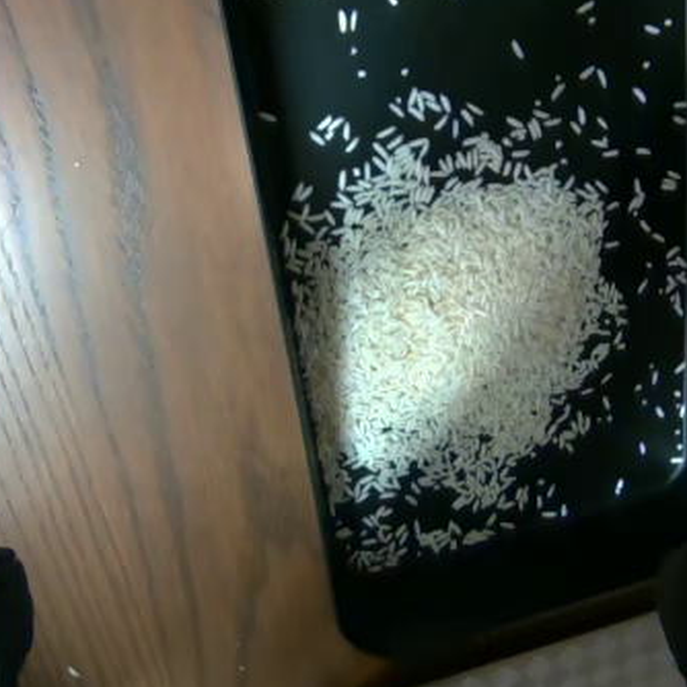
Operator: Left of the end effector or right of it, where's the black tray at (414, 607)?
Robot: Right
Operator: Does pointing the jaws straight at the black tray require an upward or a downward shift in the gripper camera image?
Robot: Down
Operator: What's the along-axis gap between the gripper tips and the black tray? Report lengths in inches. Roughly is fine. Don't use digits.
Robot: Five inches
